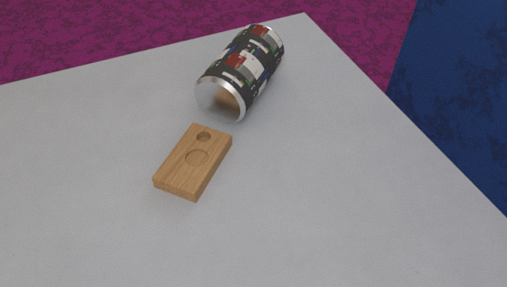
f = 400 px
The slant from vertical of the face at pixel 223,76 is 84 degrees.
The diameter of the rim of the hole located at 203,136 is 1.6 cm.
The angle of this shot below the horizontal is 49 degrees.
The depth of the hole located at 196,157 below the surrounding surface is 0.4 cm.
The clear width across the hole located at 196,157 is 2.4 cm.
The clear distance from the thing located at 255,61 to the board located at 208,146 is 2.2 cm.
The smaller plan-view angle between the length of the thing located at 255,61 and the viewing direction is 24 degrees.
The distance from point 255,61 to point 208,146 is 11.3 cm.
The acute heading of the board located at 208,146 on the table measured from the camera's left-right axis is 67 degrees.
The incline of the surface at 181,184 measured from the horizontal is 0 degrees.
